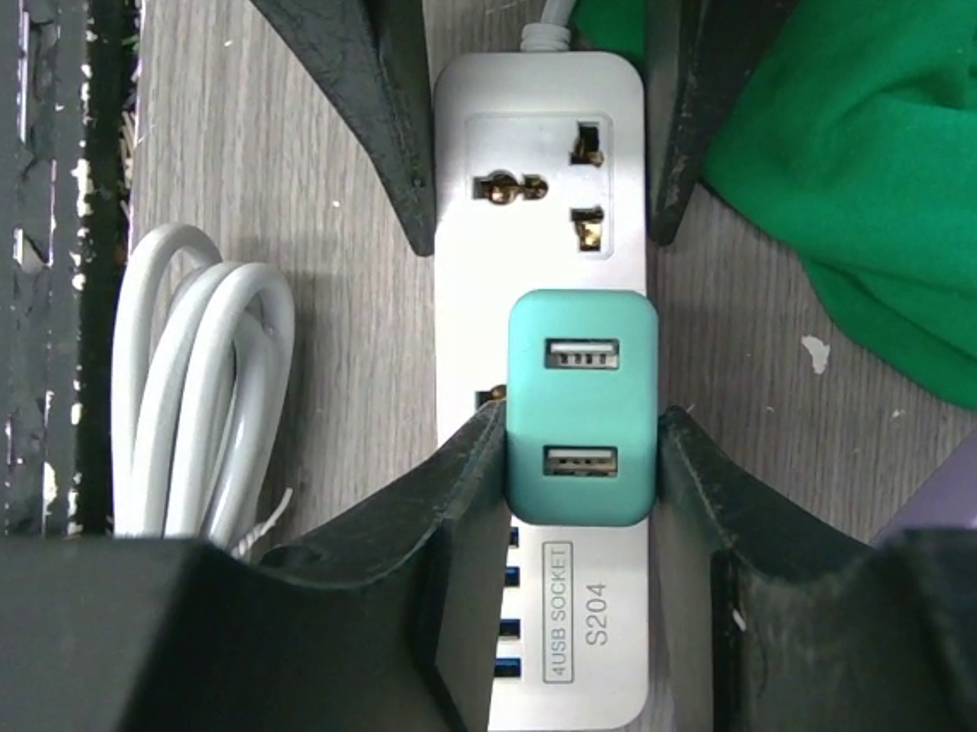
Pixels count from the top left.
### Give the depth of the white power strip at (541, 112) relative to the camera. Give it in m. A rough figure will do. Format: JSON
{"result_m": 0.17}

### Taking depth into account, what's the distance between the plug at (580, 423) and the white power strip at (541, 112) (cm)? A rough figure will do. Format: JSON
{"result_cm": 8}

